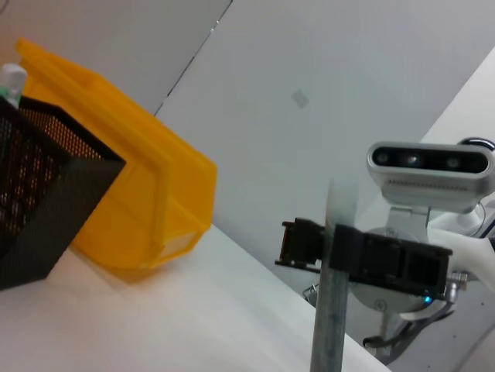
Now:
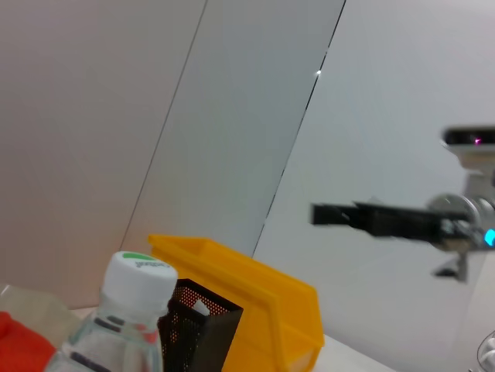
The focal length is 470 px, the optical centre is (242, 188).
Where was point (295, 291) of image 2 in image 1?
[193, 165]
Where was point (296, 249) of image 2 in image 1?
[202, 126]
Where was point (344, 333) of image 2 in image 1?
[228, 223]
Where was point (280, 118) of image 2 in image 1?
out of view
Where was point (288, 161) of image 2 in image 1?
[220, 22]
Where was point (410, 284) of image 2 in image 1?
[308, 191]
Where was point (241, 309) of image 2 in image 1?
[123, 162]
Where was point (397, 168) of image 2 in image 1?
[335, 67]
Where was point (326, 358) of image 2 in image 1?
[204, 243]
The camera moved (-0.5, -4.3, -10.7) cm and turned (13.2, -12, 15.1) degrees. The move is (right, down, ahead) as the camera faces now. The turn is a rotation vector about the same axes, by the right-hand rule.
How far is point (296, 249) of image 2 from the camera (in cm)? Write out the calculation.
Same point in image 1: (202, 126)
Lens distortion: small
With the camera's turn undone = (202, 126) rotated by (-13.2, 12, -15.1) degrees = (300, 233)
Shift in y = 233 - 249 = -16 px
Pixels from centre = 233 - 188 = 45 px
Depth = (focal length · move down - pixels from centre · move ahead) / shift = (470 · (-4.3) - 45 · (-10.7)) / (-16) = (-2021 - (-481.5)) / (-16) = -1539.5 / (-16) = 96.2 cm
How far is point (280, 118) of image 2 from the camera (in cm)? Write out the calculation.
Same point in image 1: out of view, so can't triangulate
Depth ≈ 89.0 cm
